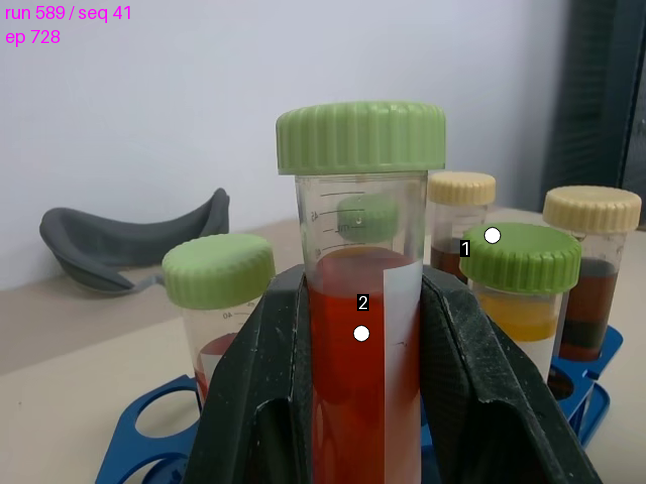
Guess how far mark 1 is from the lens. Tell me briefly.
Around 130 millimetres.

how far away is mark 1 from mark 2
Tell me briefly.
Around 75 millimetres, point to point.

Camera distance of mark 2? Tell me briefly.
About 75 millimetres from the camera.

